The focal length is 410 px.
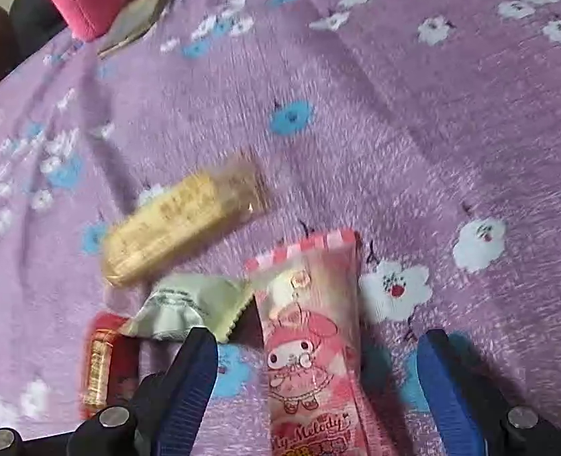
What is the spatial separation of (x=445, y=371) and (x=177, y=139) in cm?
19.6

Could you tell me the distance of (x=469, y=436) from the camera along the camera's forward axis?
0.071m

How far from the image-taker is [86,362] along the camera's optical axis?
152 millimetres

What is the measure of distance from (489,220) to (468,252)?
1.4cm

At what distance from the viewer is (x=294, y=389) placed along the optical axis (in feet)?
0.363

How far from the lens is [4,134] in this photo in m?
0.425

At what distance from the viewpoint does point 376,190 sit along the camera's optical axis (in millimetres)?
158

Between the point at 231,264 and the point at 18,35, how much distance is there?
1762mm

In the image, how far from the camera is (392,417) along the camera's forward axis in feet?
0.371

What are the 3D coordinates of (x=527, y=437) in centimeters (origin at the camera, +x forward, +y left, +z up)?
(6.5, -4.9, -4.3)

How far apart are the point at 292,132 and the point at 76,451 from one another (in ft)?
0.543

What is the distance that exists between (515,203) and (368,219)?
0.056 meters

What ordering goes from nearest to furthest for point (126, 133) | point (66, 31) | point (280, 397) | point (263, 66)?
point (280, 397), point (263, 66), point (126, 133), point (66, 31)

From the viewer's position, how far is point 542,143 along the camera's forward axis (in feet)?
0.443

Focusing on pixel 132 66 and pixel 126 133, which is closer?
pixel 126 133

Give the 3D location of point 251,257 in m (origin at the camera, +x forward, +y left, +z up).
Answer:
(0.167, 0.012, -0.012)

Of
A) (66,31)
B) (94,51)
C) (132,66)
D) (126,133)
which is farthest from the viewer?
(66,31)

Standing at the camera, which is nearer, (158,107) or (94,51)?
(158,107)

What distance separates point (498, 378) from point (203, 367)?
8.5 cm

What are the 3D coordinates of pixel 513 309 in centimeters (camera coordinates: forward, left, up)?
(11.3, -7.2, -2.6)

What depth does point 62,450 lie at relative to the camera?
6.9cm

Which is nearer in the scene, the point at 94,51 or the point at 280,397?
the point at 280,397

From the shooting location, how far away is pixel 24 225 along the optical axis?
264 millimetres
